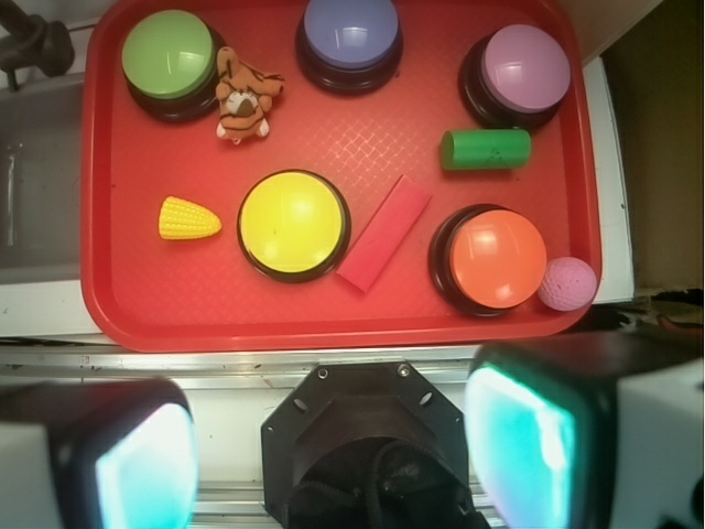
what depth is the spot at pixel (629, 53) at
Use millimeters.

approx. 290 millimeters

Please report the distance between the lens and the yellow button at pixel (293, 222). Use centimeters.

approx. 25.3 centimeters

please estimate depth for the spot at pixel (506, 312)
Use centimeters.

approx. 29.4 centimeters

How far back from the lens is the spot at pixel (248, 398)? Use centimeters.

approx. 28.5 centimeters

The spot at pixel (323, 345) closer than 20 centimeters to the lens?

no

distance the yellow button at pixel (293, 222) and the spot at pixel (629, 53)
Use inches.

approx. 13.2 inches

